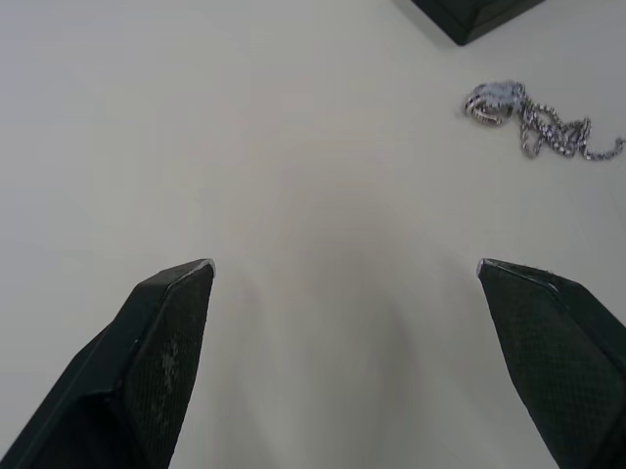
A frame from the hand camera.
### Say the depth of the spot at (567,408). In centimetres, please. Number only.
6.6

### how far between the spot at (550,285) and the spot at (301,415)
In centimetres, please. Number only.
8.5

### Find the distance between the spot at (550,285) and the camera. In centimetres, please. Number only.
7.4

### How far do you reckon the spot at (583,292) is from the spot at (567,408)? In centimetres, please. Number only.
2.1

